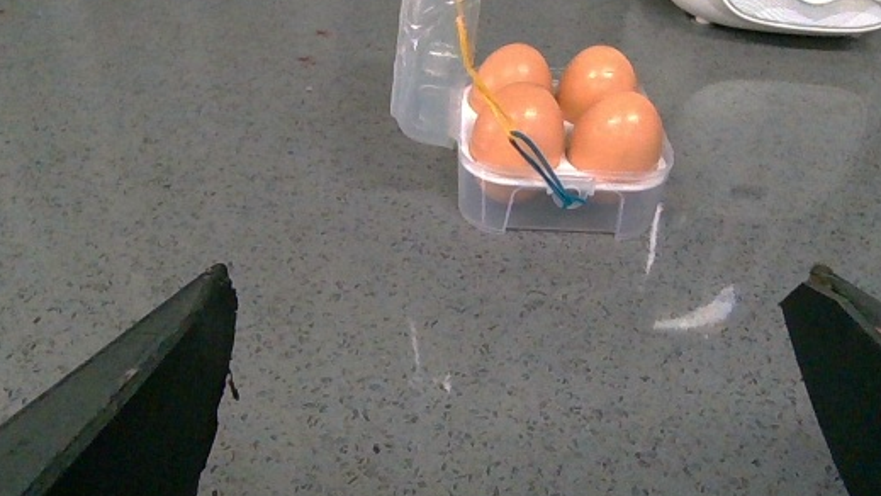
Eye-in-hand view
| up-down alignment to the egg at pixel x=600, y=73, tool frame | 7 cm down |
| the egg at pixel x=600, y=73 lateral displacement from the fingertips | 7 cm right |
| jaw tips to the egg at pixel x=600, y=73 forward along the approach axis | 23 cm |
